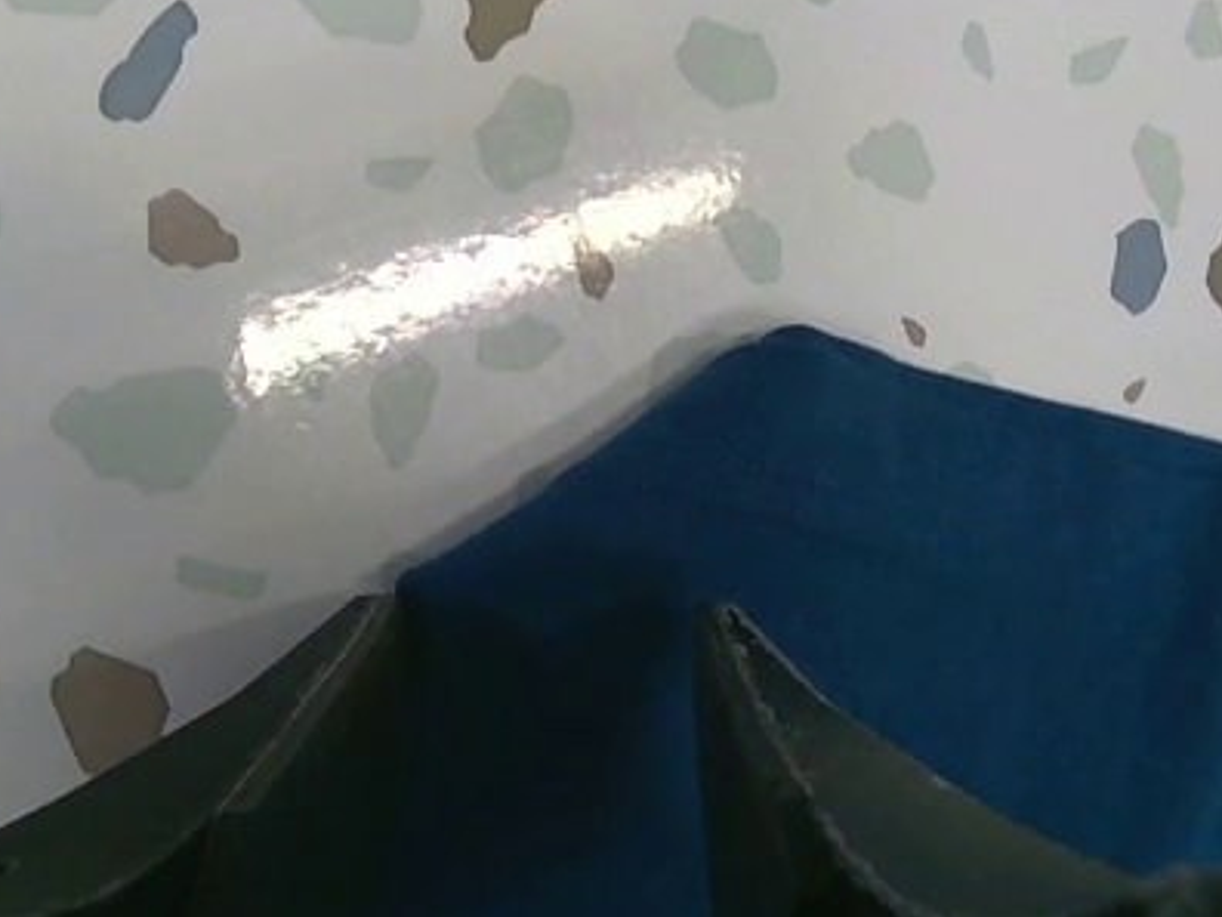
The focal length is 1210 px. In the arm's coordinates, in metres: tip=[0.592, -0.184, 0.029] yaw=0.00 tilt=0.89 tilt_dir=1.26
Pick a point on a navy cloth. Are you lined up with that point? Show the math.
Navy cloth: at (1069, 603)
Where the gripper would land, going straight down: (527, 609)
Error right in the image ≈ 0.088 m
Error up in the image ≈ -0.005 m
Image right, in the arm's axes = (cos(yaw), sin(yaw)) = (cos(0.00), sin(0.00)) = (1.000, 0.000)
Image up, in the arm's axes = (-sin(yaw), cos(yaw)) = (0.000, 1.000)
Move = error right × image right + error up × image up = 0.088 × (1.000, 0.000) + (-0.005) × (0.000, 1.000) = (0.088, -0.005) m
Goal = tip + move = (0.592, -0.184) + (0.088, -0.005) = (0.680, -0.189) m
Length of the move = √(0.088² + (-0.005)²) = 0.088 m
Lined up (within 0.02 m)? 0.088 ≥ 0.02, so no
